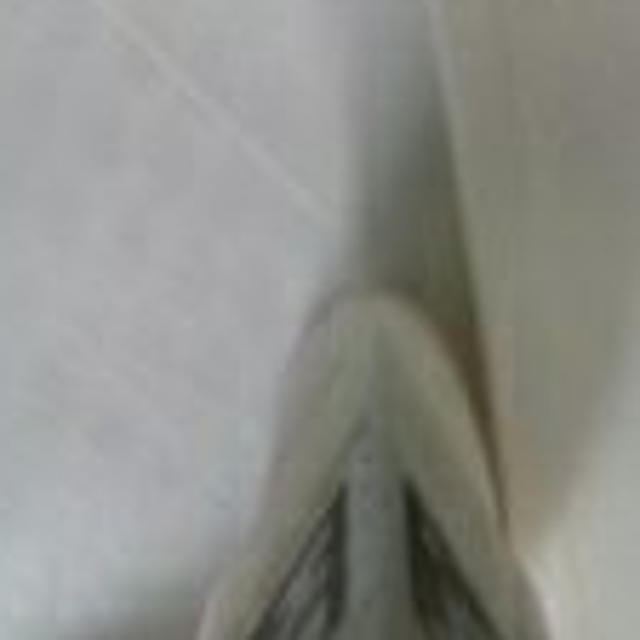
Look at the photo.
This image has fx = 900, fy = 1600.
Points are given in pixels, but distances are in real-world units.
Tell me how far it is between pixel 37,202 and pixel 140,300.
17 mm
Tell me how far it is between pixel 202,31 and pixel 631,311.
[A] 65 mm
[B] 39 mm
A
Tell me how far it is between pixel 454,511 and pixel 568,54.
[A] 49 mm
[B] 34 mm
B
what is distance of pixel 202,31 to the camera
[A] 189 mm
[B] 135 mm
B
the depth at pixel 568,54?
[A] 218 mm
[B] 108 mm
B
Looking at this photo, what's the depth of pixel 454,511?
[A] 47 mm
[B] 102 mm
B
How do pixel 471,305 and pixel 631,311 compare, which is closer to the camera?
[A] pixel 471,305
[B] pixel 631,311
B
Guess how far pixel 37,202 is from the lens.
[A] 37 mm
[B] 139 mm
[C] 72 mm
B
